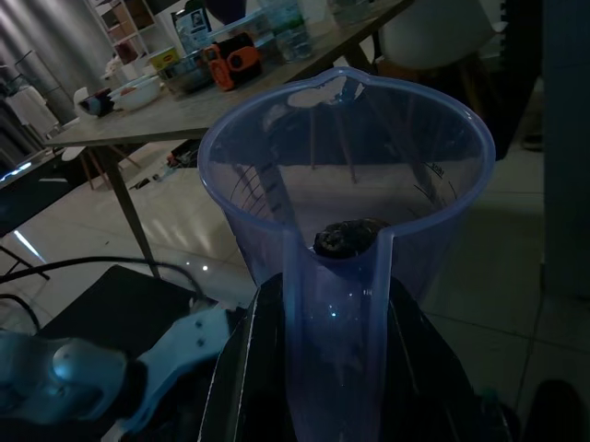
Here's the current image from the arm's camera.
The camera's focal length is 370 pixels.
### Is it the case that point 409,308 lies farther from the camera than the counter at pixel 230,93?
no

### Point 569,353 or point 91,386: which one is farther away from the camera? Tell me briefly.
Point 569,353 is the more distant one.

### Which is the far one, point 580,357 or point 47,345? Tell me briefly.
Farther: point 580,357

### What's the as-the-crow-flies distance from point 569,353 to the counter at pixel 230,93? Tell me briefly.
About 94.2 centimetres apart.

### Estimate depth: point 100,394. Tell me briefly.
Somewhere near 29.1 centimetres.

